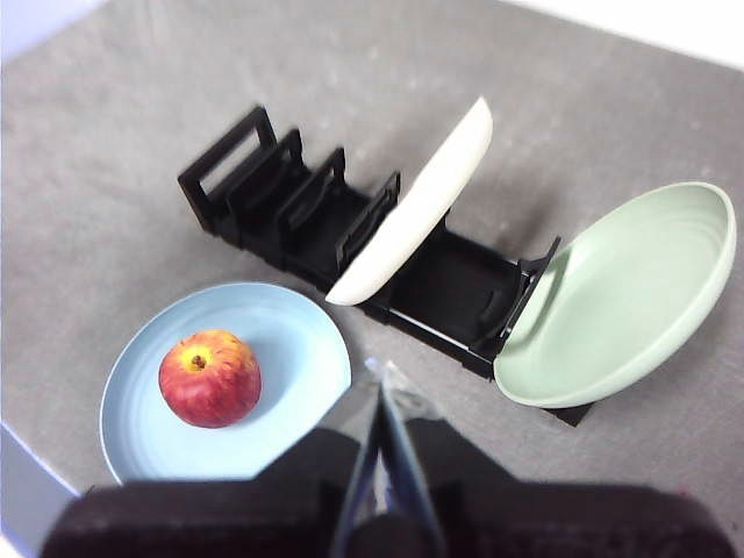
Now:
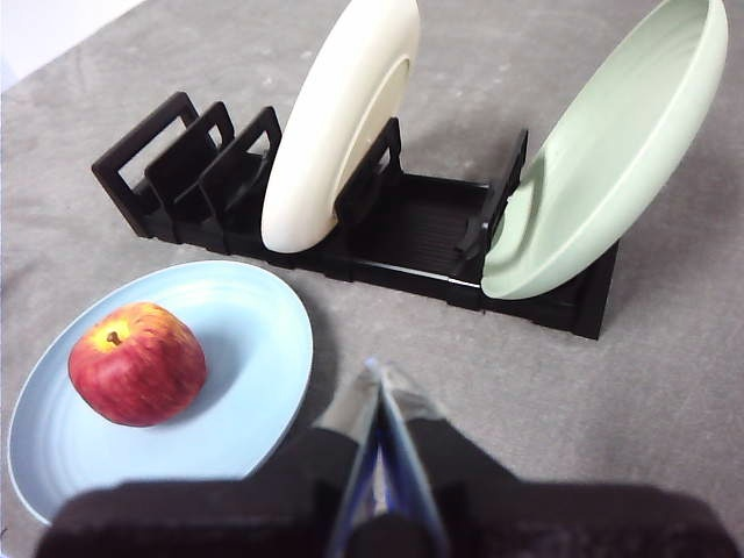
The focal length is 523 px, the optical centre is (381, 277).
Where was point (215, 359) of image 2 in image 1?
[266, 373]
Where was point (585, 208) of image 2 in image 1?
[591, 329]
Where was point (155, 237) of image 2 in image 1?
[219, 237]
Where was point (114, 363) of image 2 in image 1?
[199, 386]
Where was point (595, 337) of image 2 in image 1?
[574, 424]
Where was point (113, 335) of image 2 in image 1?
[197, 358]
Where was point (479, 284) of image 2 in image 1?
[492, 362]
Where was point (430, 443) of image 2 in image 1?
on the gripper
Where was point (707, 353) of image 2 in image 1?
[655, 459]
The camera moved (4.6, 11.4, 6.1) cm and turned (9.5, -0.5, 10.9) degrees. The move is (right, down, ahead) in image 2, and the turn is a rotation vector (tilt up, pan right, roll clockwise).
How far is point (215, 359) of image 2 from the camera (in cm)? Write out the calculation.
In image 1: (266, 373)
Lens distortion: small
Without the rotation = (266, 373) rotated by (-9.5, 0.5, -10.9) degrees = (295, 487)
Disparity in y = 487 - 359 = 128 px
Pixels from centre = 487 - 277 = 210 px
Depth = (focal length * move down - pixels from centre * move ahead) / disparity = (523 * 11.4 - 210 * 6.1) / 128 = (5962.2 - 1281) / 128 = 4681.2 / 128 = 36.6 cm
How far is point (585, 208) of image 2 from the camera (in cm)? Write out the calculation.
In image 1: (591, 329)
Lens distortion: small
Without the rotation = (591, 329) rotated by (-9.5, 0.5, -10.9) degrees = (616, 376)
Disparity in y = 376 - 208 = 168 px
Pixels from centre = 376 - 277 = 99 px
Depth = (focal length * move down - pixels from centre * move ahead) / disparity = (523 * 11.4 - 99 * 6.1) / 168 = (5962.2 - 603.9) / 168 = 5358.3 / 168 = 31.9 cm
